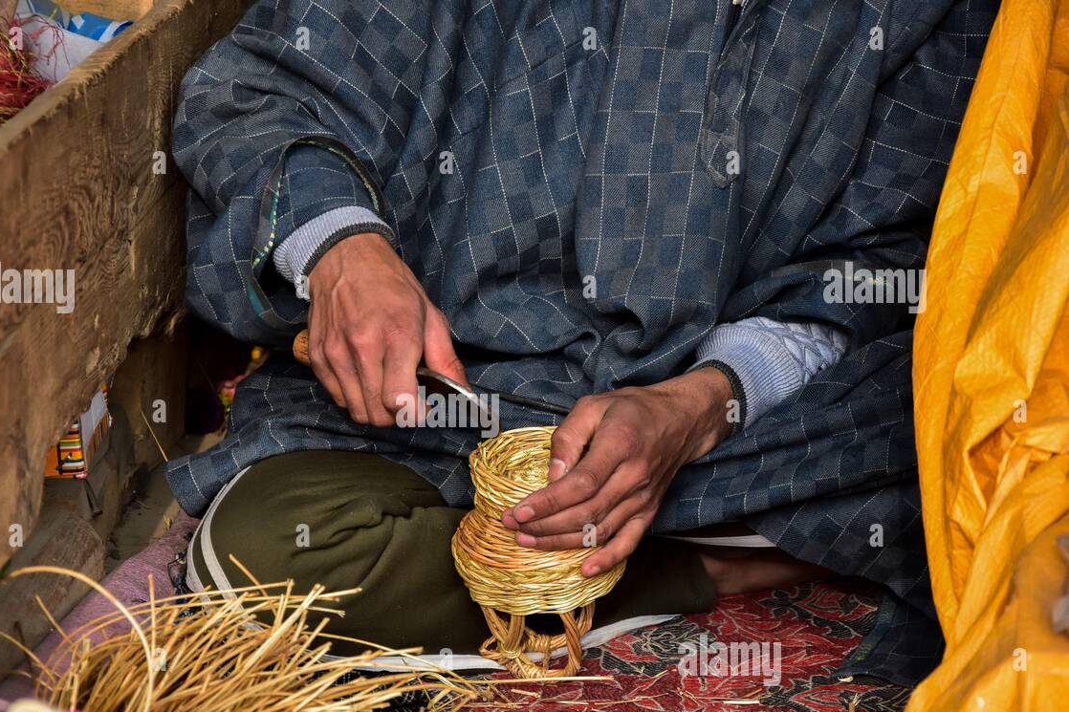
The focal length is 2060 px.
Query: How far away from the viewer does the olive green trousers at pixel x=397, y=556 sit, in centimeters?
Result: 147.6cm
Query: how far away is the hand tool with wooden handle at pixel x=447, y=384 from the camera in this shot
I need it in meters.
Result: 1.392m
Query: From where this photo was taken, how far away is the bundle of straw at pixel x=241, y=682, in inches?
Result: 51.3in
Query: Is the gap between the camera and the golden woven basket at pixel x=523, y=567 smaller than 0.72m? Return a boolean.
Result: false
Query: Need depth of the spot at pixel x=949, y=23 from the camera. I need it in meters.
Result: 1.554m
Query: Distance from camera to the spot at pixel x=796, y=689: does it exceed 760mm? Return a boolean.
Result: true
